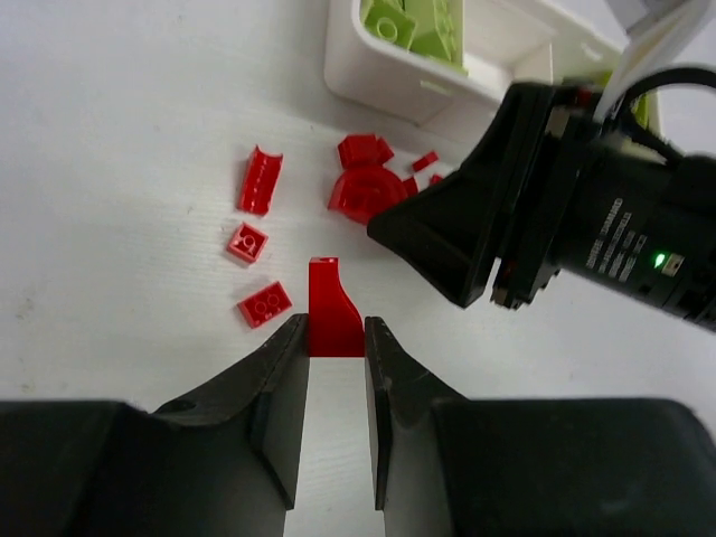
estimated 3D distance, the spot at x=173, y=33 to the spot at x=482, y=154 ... 182 millimeters
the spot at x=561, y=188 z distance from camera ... 167 millimeters
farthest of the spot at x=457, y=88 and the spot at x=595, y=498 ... The spot at x=457, y=88
